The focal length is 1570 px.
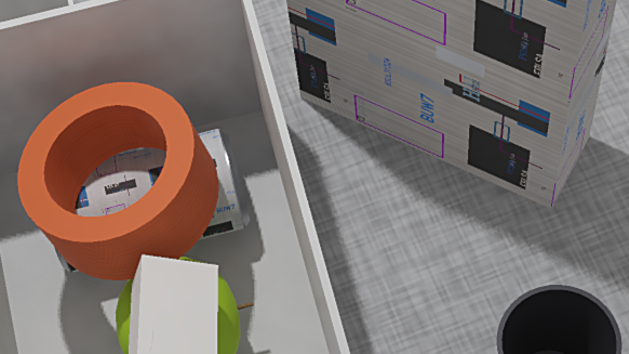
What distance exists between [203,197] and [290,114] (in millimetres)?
164

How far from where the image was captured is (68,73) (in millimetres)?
970

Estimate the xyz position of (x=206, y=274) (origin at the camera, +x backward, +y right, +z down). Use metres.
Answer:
(-0.901, -0.062, 0.056)

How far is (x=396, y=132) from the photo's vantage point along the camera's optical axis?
3.428 ft

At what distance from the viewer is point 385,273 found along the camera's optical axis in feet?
3.323

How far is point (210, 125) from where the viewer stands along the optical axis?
3.499 feet

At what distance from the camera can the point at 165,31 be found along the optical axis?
3.140 ft

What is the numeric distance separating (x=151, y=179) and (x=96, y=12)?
0.115 m

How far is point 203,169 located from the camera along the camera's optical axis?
92.2 cm

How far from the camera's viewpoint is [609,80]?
1.065 metres

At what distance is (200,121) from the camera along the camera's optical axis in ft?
3.485

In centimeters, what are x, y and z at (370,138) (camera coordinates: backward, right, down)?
(-105.7, 3.8, -2.6)

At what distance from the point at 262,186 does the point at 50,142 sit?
0.165 m

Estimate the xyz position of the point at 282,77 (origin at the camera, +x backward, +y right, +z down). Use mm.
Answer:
(-1083, -22, -68)

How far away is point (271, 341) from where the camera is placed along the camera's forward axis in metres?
0.994
